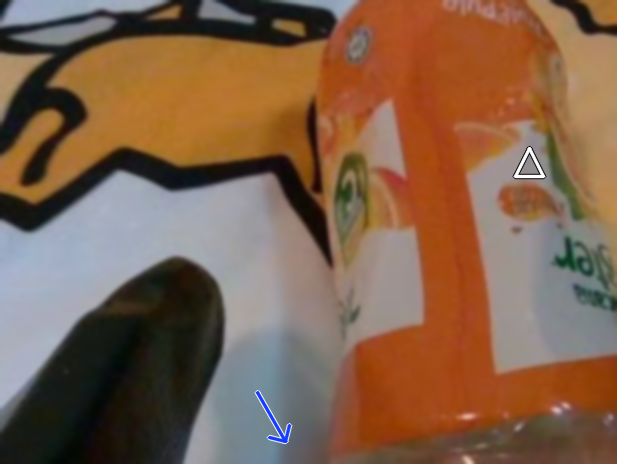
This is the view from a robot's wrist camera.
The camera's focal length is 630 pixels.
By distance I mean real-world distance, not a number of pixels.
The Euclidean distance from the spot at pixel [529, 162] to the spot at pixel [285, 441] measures 66 mm.
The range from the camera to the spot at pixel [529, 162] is 102 mm.
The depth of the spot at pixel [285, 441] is 114 mm.
